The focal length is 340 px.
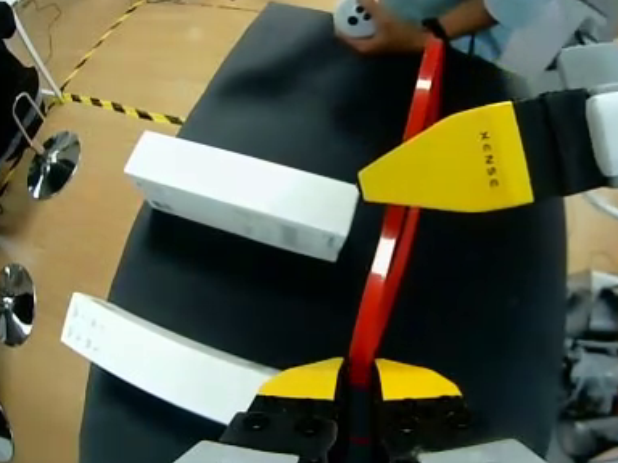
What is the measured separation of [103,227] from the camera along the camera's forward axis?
1263mm

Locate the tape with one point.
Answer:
(390, 240)

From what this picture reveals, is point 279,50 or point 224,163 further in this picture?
point 279,50

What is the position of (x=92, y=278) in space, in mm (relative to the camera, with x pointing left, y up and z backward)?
(896, -201, -1189)

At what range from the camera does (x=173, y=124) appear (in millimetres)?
1444

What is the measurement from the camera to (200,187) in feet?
1.19

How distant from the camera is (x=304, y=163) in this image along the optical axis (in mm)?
503

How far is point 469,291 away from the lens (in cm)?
44.5

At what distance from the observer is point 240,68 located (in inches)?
22.26

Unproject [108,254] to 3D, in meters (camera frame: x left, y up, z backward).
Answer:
(0.828, -0.103, -1.227)

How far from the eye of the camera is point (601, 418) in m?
0.72

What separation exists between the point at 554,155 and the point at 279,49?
0.63 meters

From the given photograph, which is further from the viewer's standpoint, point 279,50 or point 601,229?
point 601,229

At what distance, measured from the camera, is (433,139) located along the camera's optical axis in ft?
0.27

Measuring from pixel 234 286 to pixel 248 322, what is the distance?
50 mm

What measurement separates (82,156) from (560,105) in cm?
178.9

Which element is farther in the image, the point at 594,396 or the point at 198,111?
the point at 594,396

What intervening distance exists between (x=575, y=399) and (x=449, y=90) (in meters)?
1.11
